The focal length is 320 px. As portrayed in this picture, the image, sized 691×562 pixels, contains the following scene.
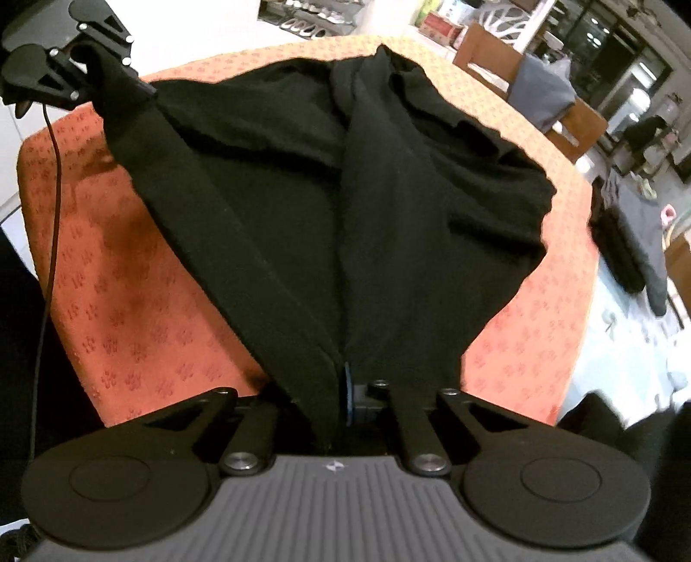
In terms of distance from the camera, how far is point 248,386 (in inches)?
7.54

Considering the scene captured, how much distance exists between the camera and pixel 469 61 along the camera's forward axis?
22.69 inches

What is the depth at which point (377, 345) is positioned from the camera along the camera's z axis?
207mm

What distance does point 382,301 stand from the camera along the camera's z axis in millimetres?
222

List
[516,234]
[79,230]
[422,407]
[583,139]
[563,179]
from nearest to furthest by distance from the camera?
1. [422,407]
2. [79,230]
3. [516,234]
4. [563,179]
5. [583,139]

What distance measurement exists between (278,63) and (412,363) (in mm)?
378

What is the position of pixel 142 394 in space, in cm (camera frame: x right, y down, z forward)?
(-12.2, 6.3, 16.9)

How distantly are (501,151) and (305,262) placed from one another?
284 mm

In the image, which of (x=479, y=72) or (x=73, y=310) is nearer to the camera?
(x=73, y=310)

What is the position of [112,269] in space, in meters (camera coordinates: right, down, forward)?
(-0.161, -0.017, 0.192)

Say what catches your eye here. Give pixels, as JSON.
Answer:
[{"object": "cable", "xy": [57, 217]}]

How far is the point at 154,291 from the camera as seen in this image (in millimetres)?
196

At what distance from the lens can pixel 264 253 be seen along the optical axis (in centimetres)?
22.5

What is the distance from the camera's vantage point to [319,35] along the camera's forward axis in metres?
2.119

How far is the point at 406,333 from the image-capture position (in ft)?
0.715

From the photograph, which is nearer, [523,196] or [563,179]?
[523,196]

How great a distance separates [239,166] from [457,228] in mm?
204

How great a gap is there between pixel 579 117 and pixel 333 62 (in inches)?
25.56
